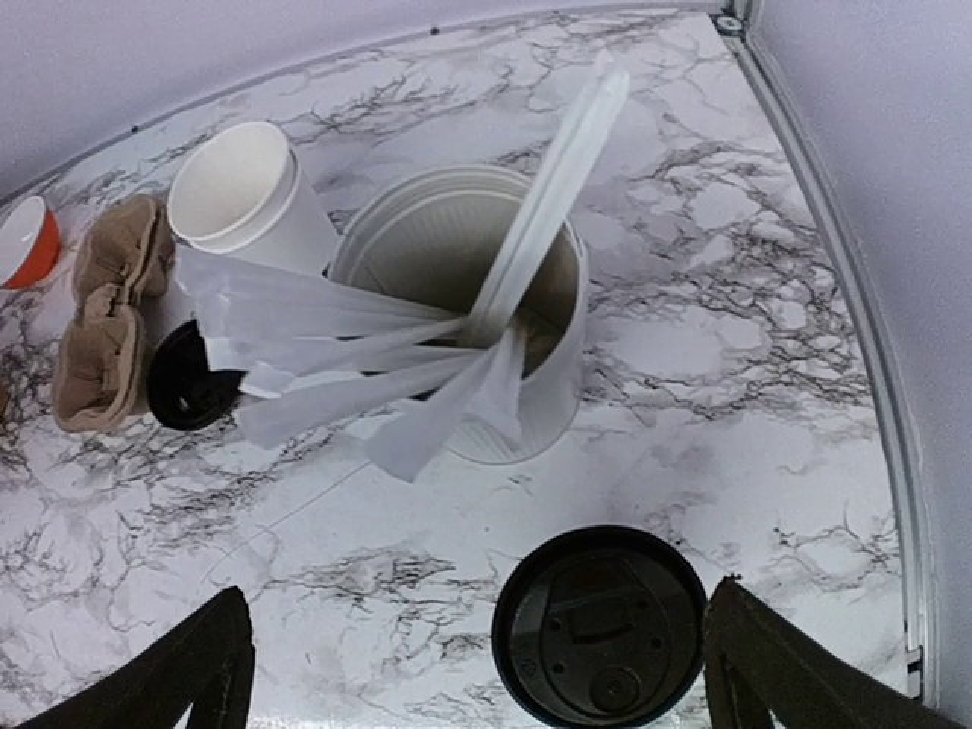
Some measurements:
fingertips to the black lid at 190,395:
36.0 cm
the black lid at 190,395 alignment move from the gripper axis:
left by 22.3 cm, down by 10.1 cm
